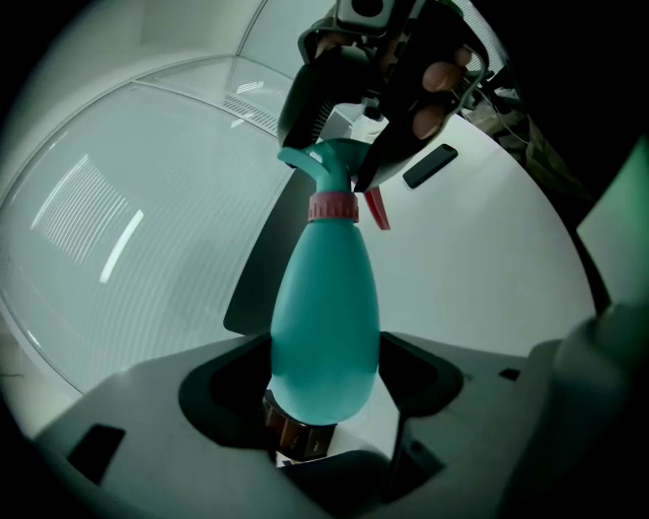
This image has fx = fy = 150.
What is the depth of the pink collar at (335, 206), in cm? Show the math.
Actual size ≈ 2.3 cm
Edge pixels: (309, 206), (357, 207)
Size in pixels = sqrt((357 - 309)^2 + (207 - 206)^2) = 48 px
Depth = focal length * actual size / size in pixels = 150 * 2.3 / 48 = 7.2 cm
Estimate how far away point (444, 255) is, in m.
0.222
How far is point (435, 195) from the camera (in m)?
0.276
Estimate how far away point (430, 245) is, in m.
0.253
